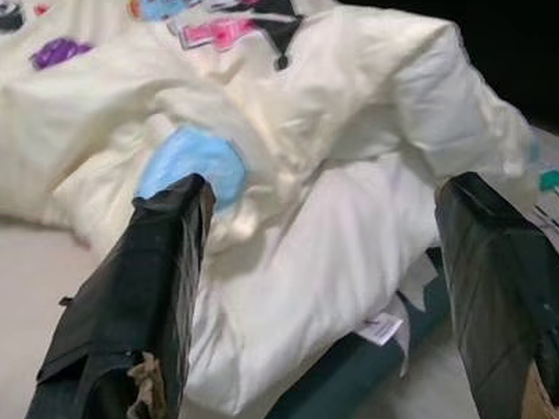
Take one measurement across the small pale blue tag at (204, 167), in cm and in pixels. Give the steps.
True size ≈ 7.8 cm
Edges: (150, 159), (246, 174)
Size in the image = √((246 - 150)² + (174 - 159)²) = 97 px
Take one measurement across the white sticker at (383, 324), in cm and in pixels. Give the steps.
True size ≈ 3.5 cm
Edges: (368, 340), (393, 315)
Size in the image = √((393 - 368)² + (340 - 315)²) = 35 px
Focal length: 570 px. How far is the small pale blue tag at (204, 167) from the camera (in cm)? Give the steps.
Depth = focal length · true size / size in the image = 570 · 7.8 / 97 = 45.8 cm
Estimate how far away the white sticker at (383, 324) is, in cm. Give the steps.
Depth = focal length · true size / size in the image = 570 · 3.5 / 35 = 57.0 cm
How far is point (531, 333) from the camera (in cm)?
6.8
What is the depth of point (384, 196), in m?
0.57
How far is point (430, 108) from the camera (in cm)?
54.0
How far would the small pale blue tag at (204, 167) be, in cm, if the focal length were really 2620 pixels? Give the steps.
Depth = focal length · true size / size in the image = 2620 · 7.8 / 97 = 210.7 cm
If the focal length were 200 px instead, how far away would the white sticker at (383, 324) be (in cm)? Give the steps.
Depth = focal length · true size / size in the image = 200 · 3.5 / 35 = 20.0 cm
